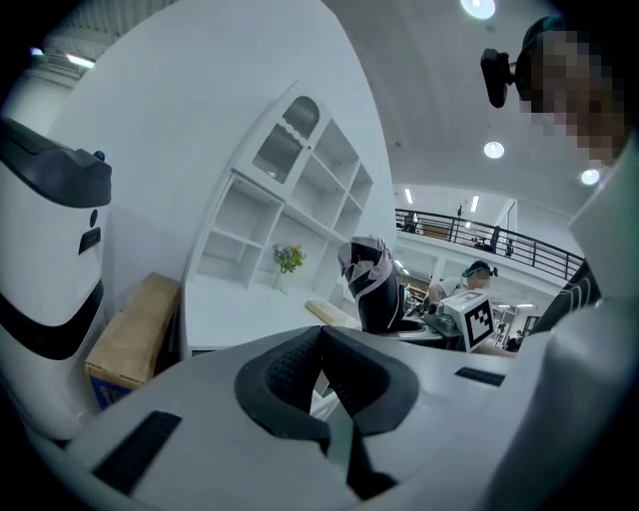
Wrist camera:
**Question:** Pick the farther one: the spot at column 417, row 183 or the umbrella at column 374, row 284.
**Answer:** The spot at column 417, row 183 sits farther back.

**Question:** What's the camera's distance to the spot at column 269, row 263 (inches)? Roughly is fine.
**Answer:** Maybe 43 in.

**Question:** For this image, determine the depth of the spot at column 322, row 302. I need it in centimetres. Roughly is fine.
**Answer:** Its depth is about 104 cm.

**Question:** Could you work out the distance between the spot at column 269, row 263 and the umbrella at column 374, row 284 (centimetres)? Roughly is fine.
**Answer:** 101 cm or so.

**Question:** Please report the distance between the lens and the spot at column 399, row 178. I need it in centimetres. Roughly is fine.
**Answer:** It's about 500 cm away.

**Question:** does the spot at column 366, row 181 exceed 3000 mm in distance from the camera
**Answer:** No.

